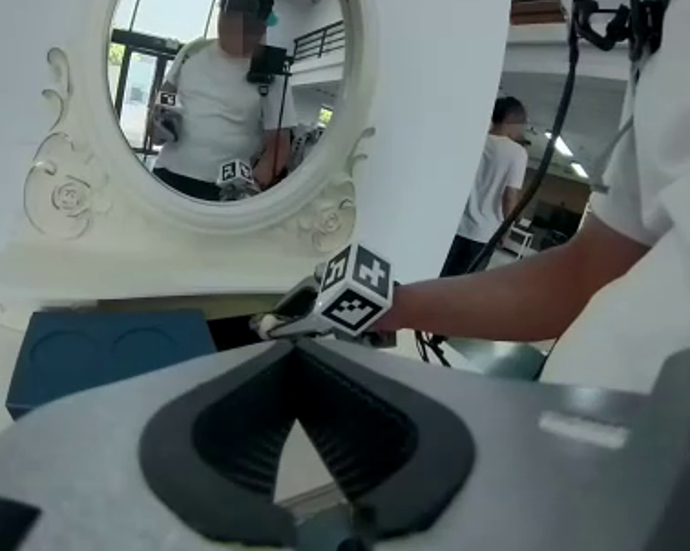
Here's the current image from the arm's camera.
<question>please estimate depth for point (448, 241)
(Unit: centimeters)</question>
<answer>106.9 centimeters</answer>
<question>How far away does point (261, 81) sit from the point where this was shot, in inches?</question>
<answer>16.6 inches</answer>
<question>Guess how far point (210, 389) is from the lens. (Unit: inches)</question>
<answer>2.8 inches</answer>
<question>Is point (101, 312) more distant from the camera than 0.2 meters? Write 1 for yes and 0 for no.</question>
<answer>1</answer>
